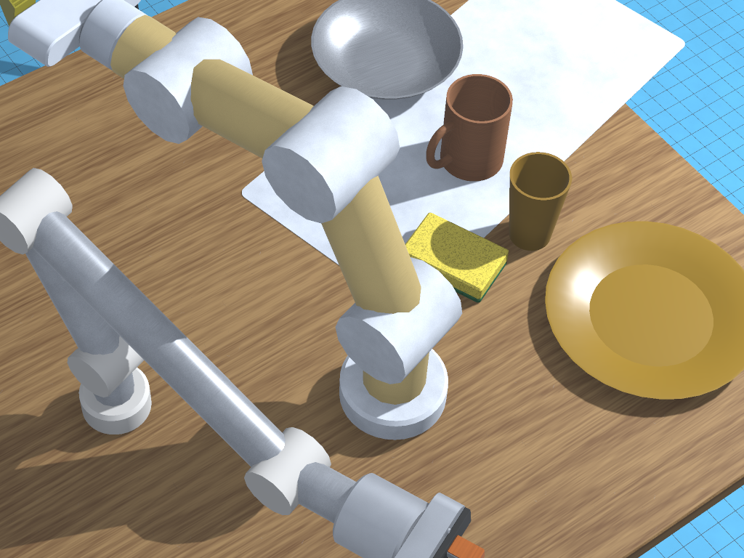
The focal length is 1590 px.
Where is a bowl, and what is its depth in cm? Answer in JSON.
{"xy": [387, 46], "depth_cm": 196.5}
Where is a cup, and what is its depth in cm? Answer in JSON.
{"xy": [534, 211], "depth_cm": 172.2}
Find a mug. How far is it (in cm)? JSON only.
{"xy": [471, 139], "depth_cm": 178.8}
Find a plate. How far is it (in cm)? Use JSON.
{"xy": [649, 309], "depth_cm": 174.3}
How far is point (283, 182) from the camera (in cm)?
143.3
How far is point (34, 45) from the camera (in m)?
1.524
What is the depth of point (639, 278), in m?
1.768
